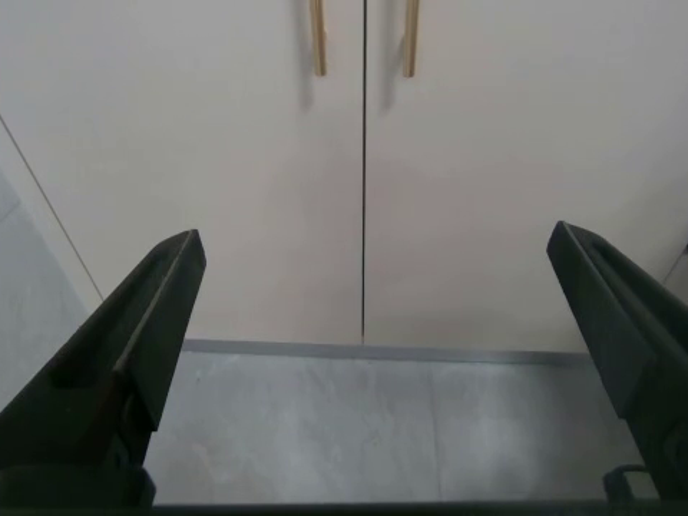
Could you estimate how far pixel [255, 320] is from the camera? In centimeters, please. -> 76.8 centimeters.
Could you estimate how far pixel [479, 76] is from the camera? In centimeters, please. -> 47.5 centimeters.
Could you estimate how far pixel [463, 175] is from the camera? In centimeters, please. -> 55.9 centimeters.
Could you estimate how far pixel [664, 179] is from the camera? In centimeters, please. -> 54.3 centimeters.
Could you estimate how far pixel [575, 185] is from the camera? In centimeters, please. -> 55.8 centimeters.
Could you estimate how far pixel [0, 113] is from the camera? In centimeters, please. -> 52.9 centimeters.
